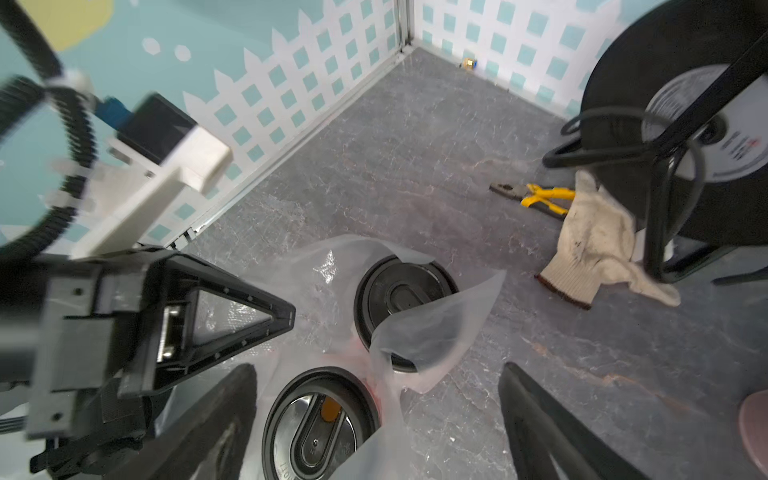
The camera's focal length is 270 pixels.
The off-white knitted cloth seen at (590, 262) sits 39.8 cm from the gripper's fingertips.
